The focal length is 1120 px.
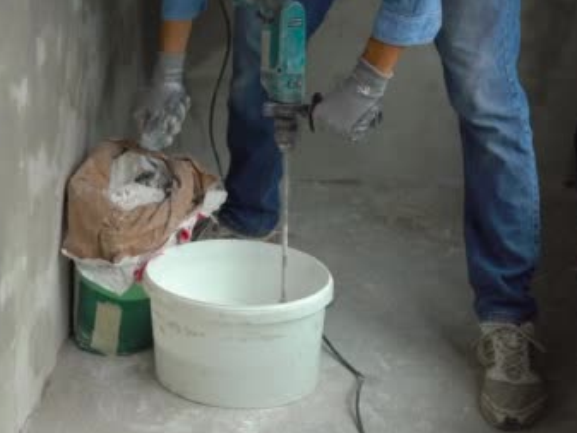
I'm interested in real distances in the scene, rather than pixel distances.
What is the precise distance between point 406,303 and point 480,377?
32 centimetres

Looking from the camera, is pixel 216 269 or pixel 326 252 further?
pixel 326 252

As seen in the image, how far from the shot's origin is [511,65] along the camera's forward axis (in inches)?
81.4

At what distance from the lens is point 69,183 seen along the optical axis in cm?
217

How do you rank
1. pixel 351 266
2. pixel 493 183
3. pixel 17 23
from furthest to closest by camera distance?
pixel 351 266
pixel 493 183
pixel 17 23

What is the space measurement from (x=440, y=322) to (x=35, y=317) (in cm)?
88

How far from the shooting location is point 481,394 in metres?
2.13

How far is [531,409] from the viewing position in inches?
81.5

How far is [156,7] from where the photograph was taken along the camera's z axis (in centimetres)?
296

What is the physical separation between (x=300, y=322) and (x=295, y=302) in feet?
0.15

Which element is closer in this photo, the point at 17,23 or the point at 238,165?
the point at 17,23

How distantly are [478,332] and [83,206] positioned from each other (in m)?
0.87

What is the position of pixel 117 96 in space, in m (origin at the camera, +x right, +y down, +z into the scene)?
(-0.40, -0.28, 2.61)

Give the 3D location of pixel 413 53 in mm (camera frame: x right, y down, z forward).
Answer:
(323, -422, 2933)

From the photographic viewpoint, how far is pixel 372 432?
204cm

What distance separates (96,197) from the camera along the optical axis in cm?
214

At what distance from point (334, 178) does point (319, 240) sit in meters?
0.37

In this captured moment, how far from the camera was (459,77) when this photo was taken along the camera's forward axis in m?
2.07

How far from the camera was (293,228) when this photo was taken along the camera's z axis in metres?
2.82

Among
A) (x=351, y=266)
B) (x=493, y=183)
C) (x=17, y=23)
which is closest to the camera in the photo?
(x=17, y=23)

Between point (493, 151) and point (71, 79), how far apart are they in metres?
0.82

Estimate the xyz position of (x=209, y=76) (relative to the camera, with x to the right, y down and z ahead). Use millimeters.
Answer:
(-209, -373, 2977)

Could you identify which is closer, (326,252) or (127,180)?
(127,180)
